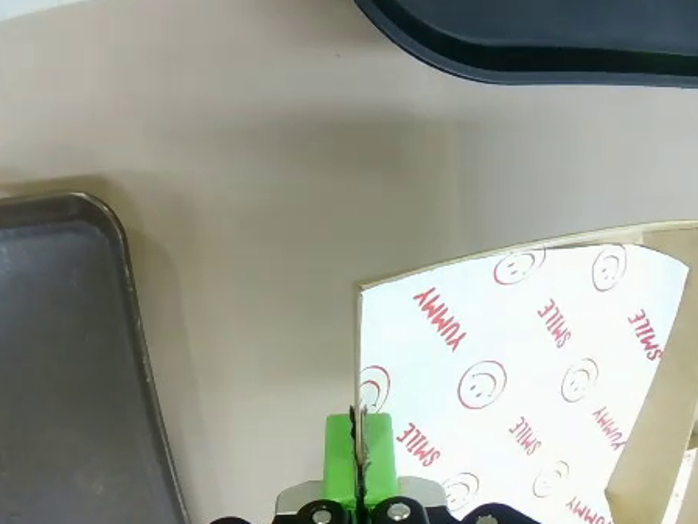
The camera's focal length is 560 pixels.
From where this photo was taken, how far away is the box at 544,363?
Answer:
approximately 16 cm
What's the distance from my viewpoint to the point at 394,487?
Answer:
approximately 11 cm
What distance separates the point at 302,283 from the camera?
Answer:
approximately 32 cm
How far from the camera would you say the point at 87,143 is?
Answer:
approximately 28 cm
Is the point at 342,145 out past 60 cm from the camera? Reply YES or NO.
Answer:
NO
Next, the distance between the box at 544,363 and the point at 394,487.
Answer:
approximately 7 cm
